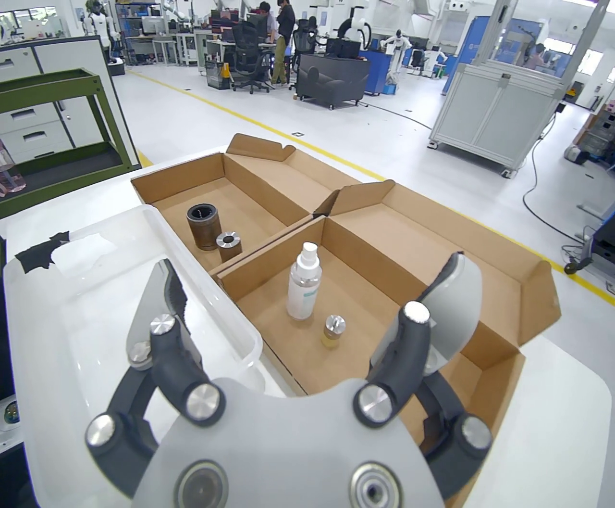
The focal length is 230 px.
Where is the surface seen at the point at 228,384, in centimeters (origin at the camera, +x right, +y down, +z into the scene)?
(-2.0, 3.9, 6.2)

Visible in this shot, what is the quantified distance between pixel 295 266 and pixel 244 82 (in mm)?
4546

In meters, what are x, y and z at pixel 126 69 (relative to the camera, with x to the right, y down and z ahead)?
(-3.594, -3.573, 4.460)

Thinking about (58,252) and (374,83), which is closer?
(58,252)

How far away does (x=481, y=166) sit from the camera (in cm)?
224.1

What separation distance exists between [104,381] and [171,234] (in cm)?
19.9

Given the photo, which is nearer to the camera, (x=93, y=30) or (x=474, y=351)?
(x=474, y=351)

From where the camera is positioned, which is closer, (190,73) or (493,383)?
(493,383)

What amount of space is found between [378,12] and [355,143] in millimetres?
4634

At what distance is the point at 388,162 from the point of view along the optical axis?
2103 mm

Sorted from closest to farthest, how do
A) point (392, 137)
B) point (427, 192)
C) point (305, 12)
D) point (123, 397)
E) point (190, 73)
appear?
point (123, 397) < point (427, 192) < point (392, 137) < point (305, 12) < point (190, 73)

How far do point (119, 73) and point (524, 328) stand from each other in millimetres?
6444

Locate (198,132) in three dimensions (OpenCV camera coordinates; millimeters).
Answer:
(-1048, -1132, 2332)

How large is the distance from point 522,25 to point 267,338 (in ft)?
10.44

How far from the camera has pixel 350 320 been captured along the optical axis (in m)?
0.34

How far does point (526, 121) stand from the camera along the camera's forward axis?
1.78 metres

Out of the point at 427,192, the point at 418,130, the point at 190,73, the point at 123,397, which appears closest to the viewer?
the point at 123,397

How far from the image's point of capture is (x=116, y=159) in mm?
1000

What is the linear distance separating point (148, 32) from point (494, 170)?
259.95 inches

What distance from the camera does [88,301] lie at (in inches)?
13.22

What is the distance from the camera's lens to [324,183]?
0.62m

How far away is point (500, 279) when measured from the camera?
376 millimetres

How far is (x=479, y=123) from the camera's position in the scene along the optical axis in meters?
2.03
